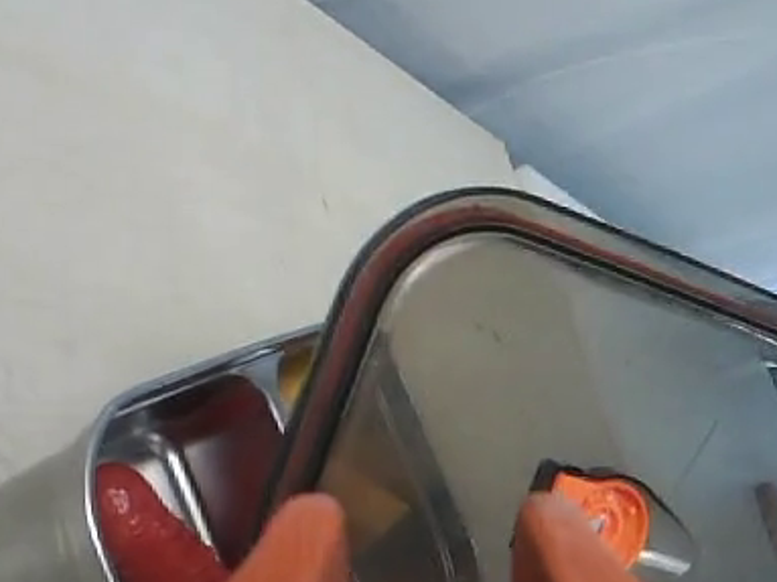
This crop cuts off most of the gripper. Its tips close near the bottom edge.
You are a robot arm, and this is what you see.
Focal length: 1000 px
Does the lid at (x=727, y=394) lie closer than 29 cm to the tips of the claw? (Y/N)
Y.
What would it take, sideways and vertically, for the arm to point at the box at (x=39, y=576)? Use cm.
10.5 cm to the left, then 9.3 cm down.
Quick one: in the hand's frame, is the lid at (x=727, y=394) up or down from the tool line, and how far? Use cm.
2.8 cm down.
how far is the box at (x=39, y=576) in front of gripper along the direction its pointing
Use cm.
13.0 cm.
